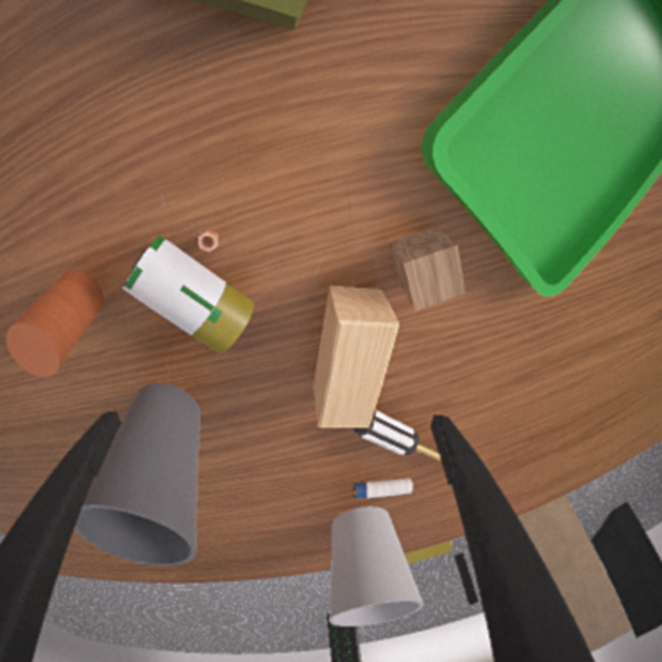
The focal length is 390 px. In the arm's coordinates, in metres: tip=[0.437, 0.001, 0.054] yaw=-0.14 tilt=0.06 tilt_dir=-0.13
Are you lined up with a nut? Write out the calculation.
Nut: pixel (204, 246)
Going straight down, the gripper lands at: (273, 258)
Offset right in the picture ≈ -0.036 m
Offset up in the picture ≈ 0.010 m
Picture right, in the arm's axes = (cos(yaw), sin(yaw)) = (cos(-0.14), sin(-0.14)) = (0.990, -0.140)
Picture up, in the arm's axes = (-sin(yaw), cos(yaw)) = (0.140, 0.990)
Move = offset right × picture right + offset up × picture up = -0.036 × (0.990, -0.140) + 0.010 × (0.140, 0.990) = (-0.034, 0.015) m
Target = tip + move = (0.437, 0.001) + (-0.034, 0.015) = (0.403, 0.016) m
Length of the move = √((-0.034)² + 0.015²) = 0.037 m
Lined up (within 0.02 m)? 0.037 ≥ 0.02, so no
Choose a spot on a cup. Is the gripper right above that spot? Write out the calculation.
Cup: pixel (149, 482)
Going straight down, the gripper lands at: (273, 258)
Offset right in the picture ≈ -0.066 m
Offset up in the picture ≈ -0.080 m
Picture right, in the arm's axes = (cos(yaw), sin(yaw)) = (cos(-0.14), sin(-0.14)) = (0.990, -0.140)
Picture up, in the arm's axes = (-sin(yaw), cos(yaw)) = (0.140, 0.990)
Move = offset right × picture right + offset up × picture up = -0.066 × (0.990, -0.140) + (-0.080) × (0.140, 0.990) = (-0.077, -0.070) m
Target = tip + move = (0.437, 0.001) + (-0.077, -0.070) = (0.360, -0.069) m
Length of the move = √((-0.077)² + (-0.070)²) = 0.104 m
Lined up (within 0.02 m)? 0.104 ≥ 0.02, so no
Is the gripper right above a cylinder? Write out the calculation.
Cylinder: pixel (54, 322)
Going straight down, the gripper lands at: (273, 258)
Offset right in the picture ≈ -0.106 m
Offset up in the picture ≈ -0.006 m
Picture right, in the arm's axes = (cos(yaw), sin(yaw)) = (cos(-0.14), sin(-0.14)) = (0.990, -0.140)
Picture up, in the arm's axes = (-sin(yaw), cos(yaw)) = (0.140, 0.990)
Move = offset right × picture right + offset up × picture up = -0.106 × (0.990, -0.140) + (-0.006) × (0.140, 0.990) = (-0.106, 0.009) m
Target = tip + move = (0.437, 0.001) + (-0.106, 0.009) = (0.331, 0.010) m
Length of the move = √((-0.106)² + 0.009²) = 0.106 m
Lined up (within 0.02 m)? 0.106 ≥ 0.02, so no
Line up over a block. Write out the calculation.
Block: pixel (353, 356)
Going straight down, the gripper lands at: (273, 258)
Offset right in the picture ≈ 0.038 m
Offset up in the picture ≈ -0.038 m
Picture right, in the arm's axes = (cos(yaw), sin(yaw)) = (cos(-0.14), sin(-0.14)) = (0.990, -0.140)
Picture up, in the arm's axes = (-sin(yaw), cos(yaw)) = (0.140, 0.990)
Move = offset right × picture right + offset up × picture up = 0.038 × (0.990, -0.140) + (-0.038) × (0.140, 0.990) = (0.032, -0.043) m
Target = tip + move = (0.437, 0.001) + (0.032, -0.043) = (0.469, -0.042) m
Length of the move = √(0.032² + (-0.043)²) = 0.054 m
Lined up before moving (within 0.02 m)? 0.054 ≥ 0.02, so no
